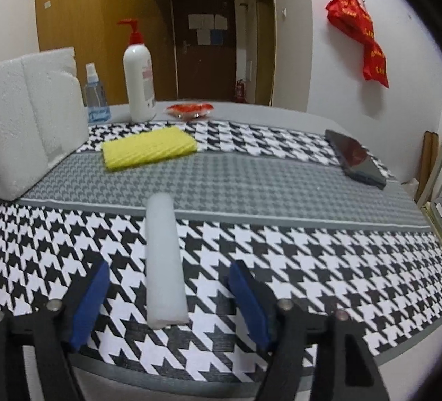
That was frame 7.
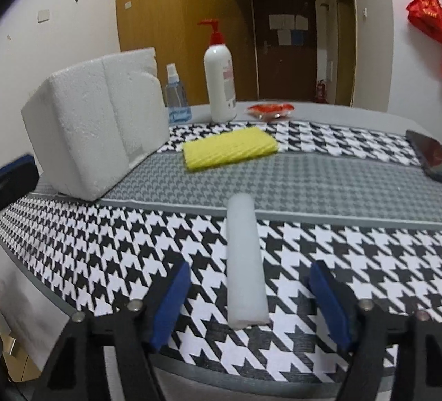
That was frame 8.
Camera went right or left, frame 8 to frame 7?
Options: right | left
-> right
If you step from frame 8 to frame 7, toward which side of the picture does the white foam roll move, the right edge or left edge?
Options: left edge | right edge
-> left edge
